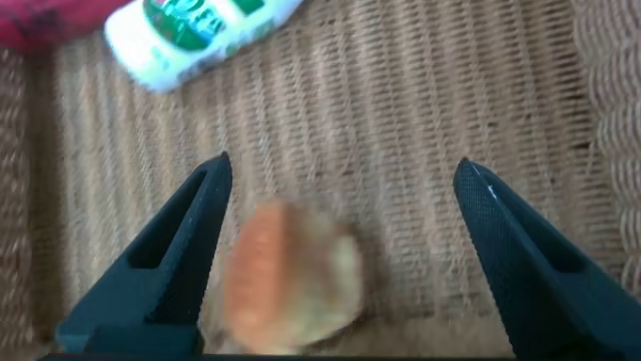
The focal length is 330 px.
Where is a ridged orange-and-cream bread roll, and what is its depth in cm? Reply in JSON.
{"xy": [294, 261], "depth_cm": 15.0}
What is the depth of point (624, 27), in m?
0.173
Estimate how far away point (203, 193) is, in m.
0.110
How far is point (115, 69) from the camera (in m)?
0.239
